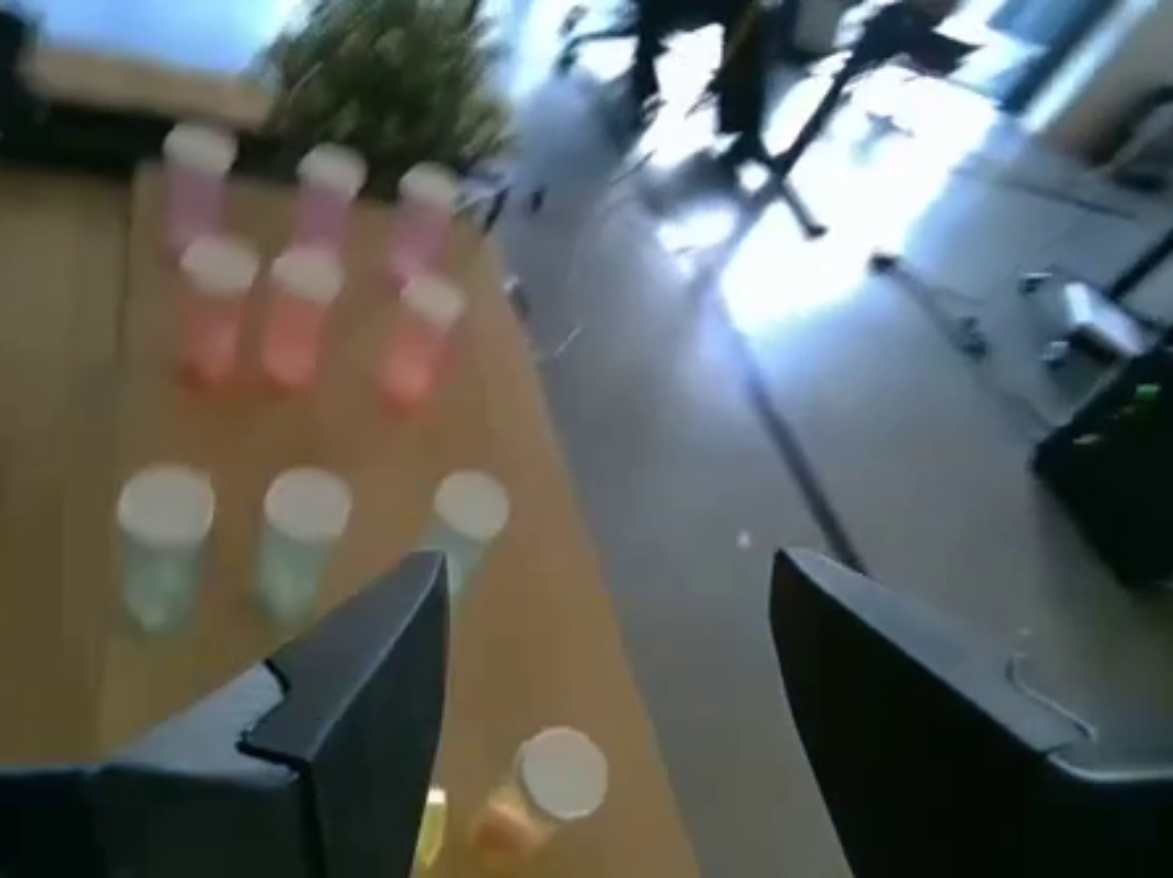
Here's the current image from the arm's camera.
The breadth of the white cap at (564, 763) is about 1.0 inches.
Along the camera's viewing axis, the white cap at (564, 763) is 9.7 inches out.
